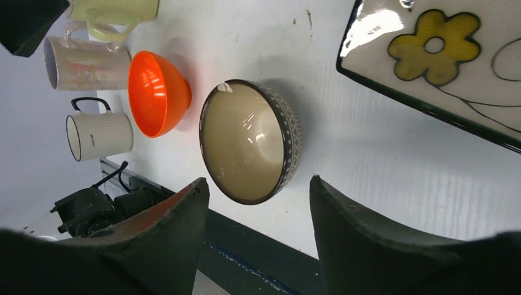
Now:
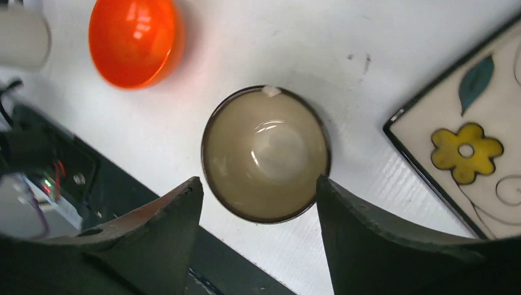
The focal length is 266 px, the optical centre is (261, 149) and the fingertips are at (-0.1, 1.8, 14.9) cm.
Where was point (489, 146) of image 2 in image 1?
[459, 26]
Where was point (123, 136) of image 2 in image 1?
[182, 174]
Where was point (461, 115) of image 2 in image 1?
[409, 10]
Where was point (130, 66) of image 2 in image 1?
[158, 119]
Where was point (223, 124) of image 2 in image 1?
[213, 133]
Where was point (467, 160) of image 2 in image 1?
[440, 55]
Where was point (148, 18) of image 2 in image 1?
[156, 79]
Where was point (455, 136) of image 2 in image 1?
[414, 36]
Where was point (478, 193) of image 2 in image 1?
[469, 85]
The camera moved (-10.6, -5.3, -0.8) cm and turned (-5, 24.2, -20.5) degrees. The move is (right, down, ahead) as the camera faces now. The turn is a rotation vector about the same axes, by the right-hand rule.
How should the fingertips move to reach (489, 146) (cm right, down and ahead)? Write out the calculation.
Match in image 1: (459, 26)
Lens distortion: small
Corrected for the turn = (459, 26) rotated by (5, -24.2, 20.5) degrees = (351, 73)
Disparity in x = 351 - 489 = -138 px
Pixels from centre = 351 - 261 = 90 px
Depth = (focal length * move right - pixels from centre * move ahead) / disparity = (266 * (-10.6) - 90 * (-0.8)) / (-138) = (-2819.6 - (-72)) / (-138) = -2747.6 / (-138) = 19.9 cm
Right of the camera ≈ 17.3 cm
Down from the camera ≈ -0.2 cm
From the fingertips = (right, down, depth) - fingertips = (17.3, -0.2, 19.9) - (-0.1, 1.8, 14.9) = (17.4, -2.0, 5.0) cm
Between the fingers? no
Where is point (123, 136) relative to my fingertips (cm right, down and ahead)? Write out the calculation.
Match in image 1: (182, 174)
Lens distortion: small
Corrected for the turn = (182, 174) rotated by (5, -24.2, 20.5) degrees = (34, 94)
Disparity in x = 34 - 123 = -89 px
Pixels from centre = 34 - 261 = -227 px
Depth = (focal length * move right - pixels from centre * move ahead) / disparity = (266 * (-10.6) - (-227) * (-0.8)) / (-89) = (-2819.6 - 181.6) / (-89) = -3001.2 / (-89) = 33.7 cm
Right of the camera = (x - centre x) * depth / focal length = (123 - 261) * 33.7 / 266 = -17.5 cm
Down from the camera = (y - centre y) * depth / focal length = (136 - 149) * 33.7 / 266 = -1.6 cm
From the fingertips = (right, down, depth) - fingertips = (-17.5, -1.6, 33.7) - (-0.1, 1.8, 14.9) = (-17.4, -3.4, 18.8) cm
Between the fingers? no
